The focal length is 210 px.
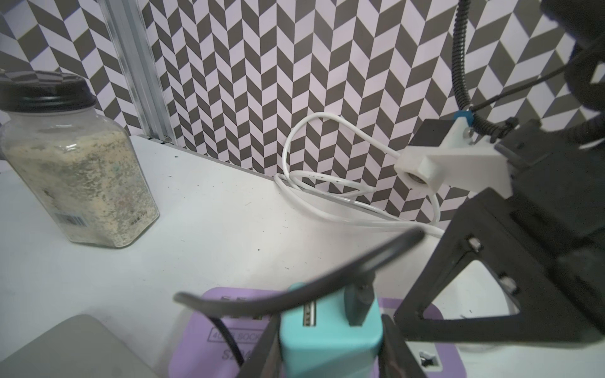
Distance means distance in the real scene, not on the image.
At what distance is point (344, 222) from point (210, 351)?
0.17 m

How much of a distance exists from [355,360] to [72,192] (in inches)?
8.25

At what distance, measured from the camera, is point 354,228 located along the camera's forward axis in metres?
0.25

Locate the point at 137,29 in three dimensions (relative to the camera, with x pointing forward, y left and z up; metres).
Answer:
(0.325, 0.274, 0.244)

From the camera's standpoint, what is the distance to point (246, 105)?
356 millimetres

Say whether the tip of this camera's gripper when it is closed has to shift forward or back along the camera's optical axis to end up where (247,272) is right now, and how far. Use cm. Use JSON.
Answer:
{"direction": "forward", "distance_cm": 8.9}

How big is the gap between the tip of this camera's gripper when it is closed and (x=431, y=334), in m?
0.07

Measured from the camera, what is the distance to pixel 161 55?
1.168 feet

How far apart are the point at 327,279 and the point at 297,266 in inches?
4.75

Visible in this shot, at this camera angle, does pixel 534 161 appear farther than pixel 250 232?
No

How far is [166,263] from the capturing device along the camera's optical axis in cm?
18.0

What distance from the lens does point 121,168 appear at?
0.17m

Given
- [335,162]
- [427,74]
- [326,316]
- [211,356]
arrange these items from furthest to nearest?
[335,162]
[427,74]
[211,356]
[326,316]

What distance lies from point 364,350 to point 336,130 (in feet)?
0.95

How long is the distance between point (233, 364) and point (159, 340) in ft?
0.17

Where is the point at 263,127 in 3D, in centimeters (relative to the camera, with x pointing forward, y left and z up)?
(36.6, 9.1, 11.6)

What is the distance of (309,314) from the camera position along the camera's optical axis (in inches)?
3.28

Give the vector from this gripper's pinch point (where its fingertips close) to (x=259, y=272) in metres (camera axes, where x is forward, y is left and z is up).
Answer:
(0.090, 0.050, -0.010)

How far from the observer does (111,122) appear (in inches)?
6.24

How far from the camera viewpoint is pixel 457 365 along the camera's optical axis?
0.14 meters

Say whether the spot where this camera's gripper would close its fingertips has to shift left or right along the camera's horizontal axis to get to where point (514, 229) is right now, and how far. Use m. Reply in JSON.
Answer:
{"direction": "right", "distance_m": 0.089}

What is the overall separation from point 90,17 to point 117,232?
0.31m

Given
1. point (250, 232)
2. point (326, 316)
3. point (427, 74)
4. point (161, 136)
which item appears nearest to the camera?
point (326, 316)

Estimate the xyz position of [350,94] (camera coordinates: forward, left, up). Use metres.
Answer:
(0.293, -0.048, 0.136)

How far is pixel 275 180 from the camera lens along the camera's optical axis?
0.30 m

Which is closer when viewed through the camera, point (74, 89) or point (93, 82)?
point (74, 89)

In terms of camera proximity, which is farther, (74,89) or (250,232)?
(250,232)
